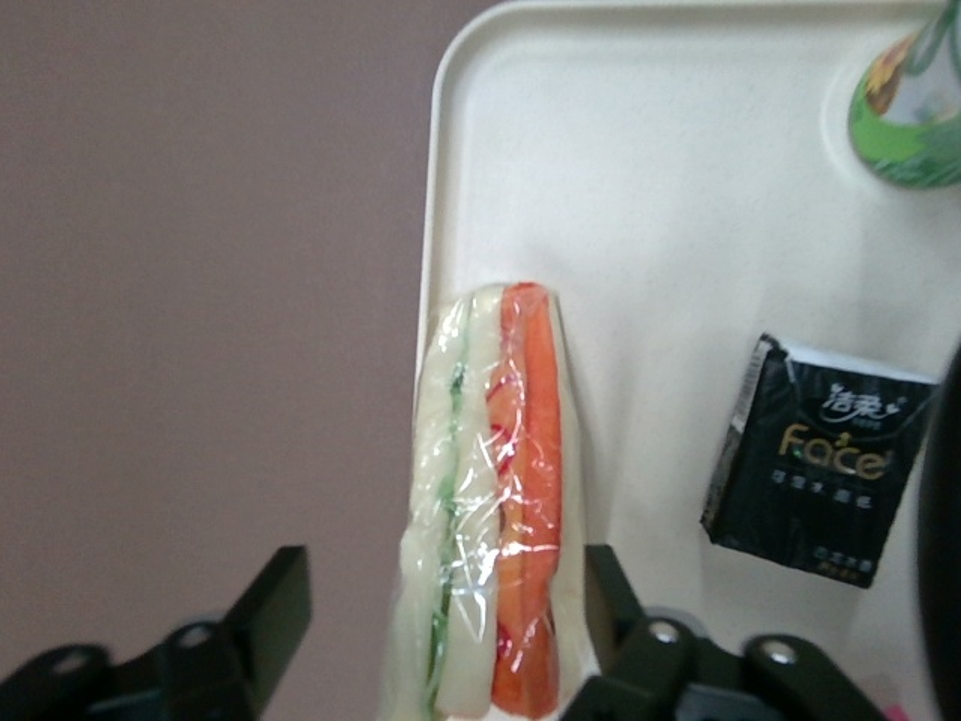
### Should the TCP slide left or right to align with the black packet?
right

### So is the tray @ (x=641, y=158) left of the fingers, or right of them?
right

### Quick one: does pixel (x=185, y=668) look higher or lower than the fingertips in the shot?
lower

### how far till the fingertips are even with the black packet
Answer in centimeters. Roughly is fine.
approx. 3 cm

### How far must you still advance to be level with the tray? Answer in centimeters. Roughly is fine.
approx. 7 cm

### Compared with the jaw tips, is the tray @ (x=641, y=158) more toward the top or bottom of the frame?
top

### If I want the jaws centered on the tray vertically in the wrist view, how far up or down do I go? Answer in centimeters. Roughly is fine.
up 12 cm

